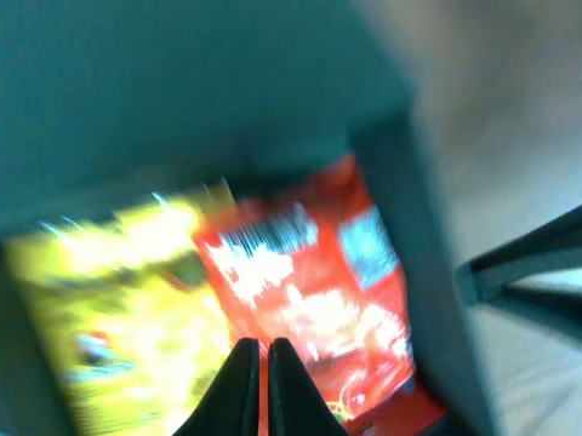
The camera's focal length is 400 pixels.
Q1. how about the spot at pixel (205, 162), is it farther than 9cm from the camera
A1. yes

Q2. Pick the nearer of the spot at pixel (458, 213) and the spot at pixel (18, 35).
A2. the spot at pixel (18, 35)

Q3. hey which is further back, the spot at pixel (480, 372) or the spot at pixel (574, 181)
A3. the spot at pixel (574, 181)

Q4. Does the spot at pixel (60, 303) or the spot at pixel (543, 104) sit farther from the camera?
A4. the spot at pixel (543, 104)

Q5. dist the spot at pixel (18, 35) to the spot at pixel (60, 303)? Round it.
A5. 12cm

